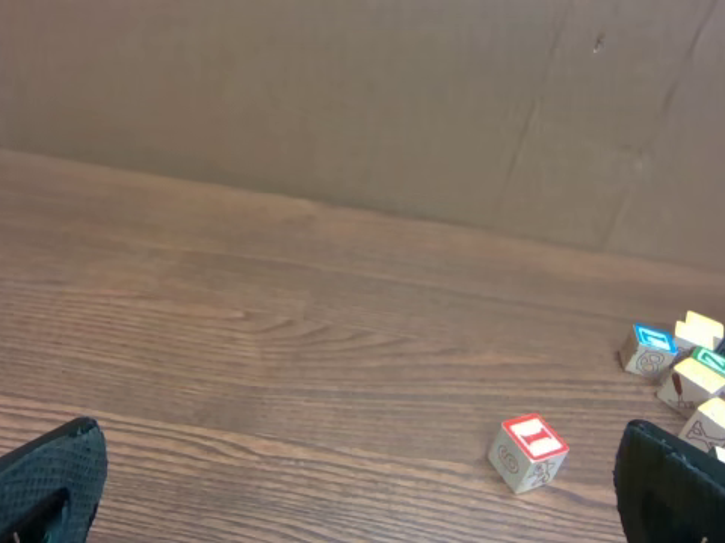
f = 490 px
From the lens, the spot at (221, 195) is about 586 mm away.
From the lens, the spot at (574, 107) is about 554 mm away.
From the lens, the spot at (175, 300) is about 395 mm away.
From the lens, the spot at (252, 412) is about 309 mm away.
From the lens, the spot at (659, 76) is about 533 mm away.
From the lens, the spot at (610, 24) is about 512 mm away.
